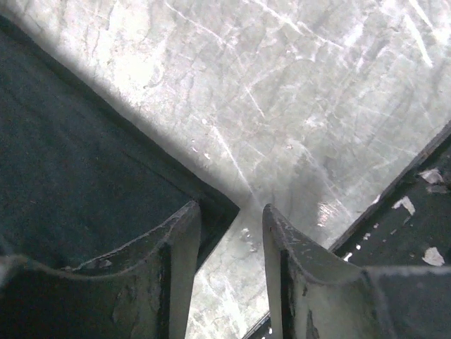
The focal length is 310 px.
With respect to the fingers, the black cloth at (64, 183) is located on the left.
